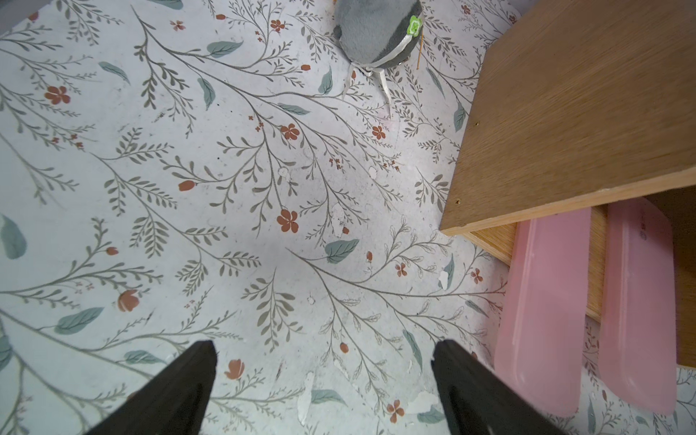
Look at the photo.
Tell me the distance from the camera to the spot at x=216, y=392. Give it in cm. Just the number.
Answer:
15.8
Give the depth of the spot at x=499, y=310 relative to the camera. Give it in cm. Just the number.
Answer:
23.8
What is the distance between the camera and the spot at x=433, y=332? Give it in cm. Just the number.
Answer:
21.2
Distance, the spot at x=539, y=261 to the spot at x=443, y=233? Give it in cm. Just the number.
Answer:
9.0
How much farther into the scene does the spot at x=476, y=107 lie than the spot at x=443, y=233? Give it in cm. Just the number.
Answer:
4.0
Depth to the spot at x=539, y=261, please. Give it in cm. Just the number.
Answer:
22.8
